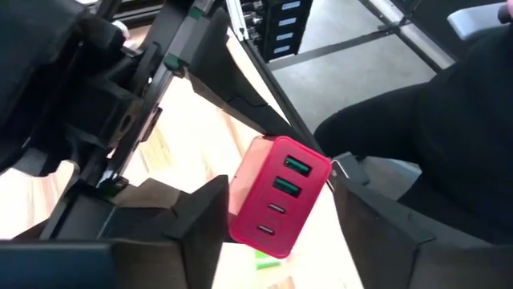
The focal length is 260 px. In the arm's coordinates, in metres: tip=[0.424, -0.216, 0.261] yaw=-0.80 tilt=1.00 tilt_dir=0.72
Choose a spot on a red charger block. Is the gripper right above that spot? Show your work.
Red charger block: pixel (282, 173)
Going straight down, the gripper lands at: (282, 191)
Error right in the picture ~ -0.001 m
Error up in the picture ~ 0.004 m
Picture right, in the arm's axes = (cos(yaw), sin(yaw)) = (cos(-0.80), sin(-0.80)) = (0.697, -0.717)
Picture up, in the arm's axes = (-sin(yaw), cos(yaw)) = (0.717, 0.697)
Move = error right * picture right + error up * picture up = -0.001 * (0.697, -0.717) + 0.004 * (0.717, 0.697) = (0.002, 0.004) m
New position = tip + move = (0.424, -0.216) + (0.002, 0.004) = (0.426, -0.212) m
Length of the move = sqrt(0.002**2 + 0.004**2) = 0.004 m
Lined up (within 0.02 m)? 0.004 < 0.02, so yes
